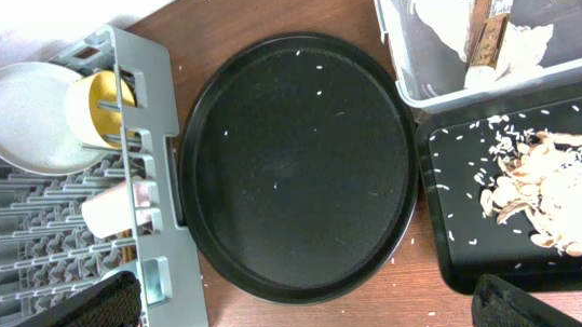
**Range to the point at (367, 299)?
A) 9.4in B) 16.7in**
B)

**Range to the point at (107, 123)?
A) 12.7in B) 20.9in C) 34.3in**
B)

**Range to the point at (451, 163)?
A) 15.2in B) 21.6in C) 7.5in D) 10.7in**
A)

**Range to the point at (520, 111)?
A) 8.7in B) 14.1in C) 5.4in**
B)

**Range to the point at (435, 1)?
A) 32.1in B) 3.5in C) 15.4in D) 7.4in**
C)

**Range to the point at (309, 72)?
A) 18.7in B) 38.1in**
A)

